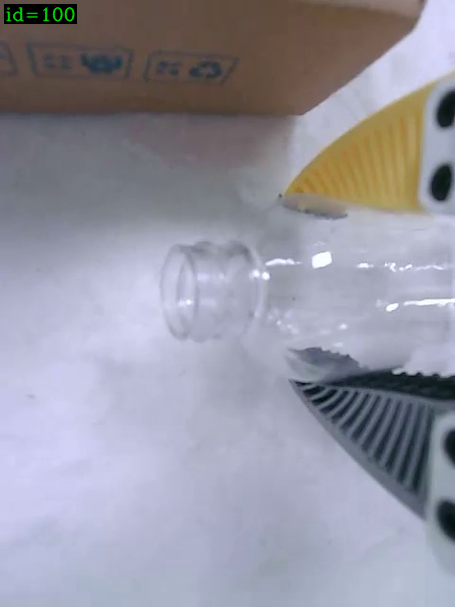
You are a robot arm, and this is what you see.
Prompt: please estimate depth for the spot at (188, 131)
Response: Around 5.0 inches

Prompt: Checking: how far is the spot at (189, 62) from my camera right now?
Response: Around 3.7 inches

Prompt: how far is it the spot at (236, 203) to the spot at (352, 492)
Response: Around 3.9 inches

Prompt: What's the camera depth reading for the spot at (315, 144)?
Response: Around 5.4 inches

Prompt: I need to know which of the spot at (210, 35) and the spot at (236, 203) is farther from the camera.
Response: The spot at (236, 203)

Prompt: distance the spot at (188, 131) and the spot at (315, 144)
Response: Around 1.6 inches

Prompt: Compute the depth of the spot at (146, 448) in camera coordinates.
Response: Around 4.8 inches

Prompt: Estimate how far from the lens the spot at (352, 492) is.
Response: Around 5.5 inches

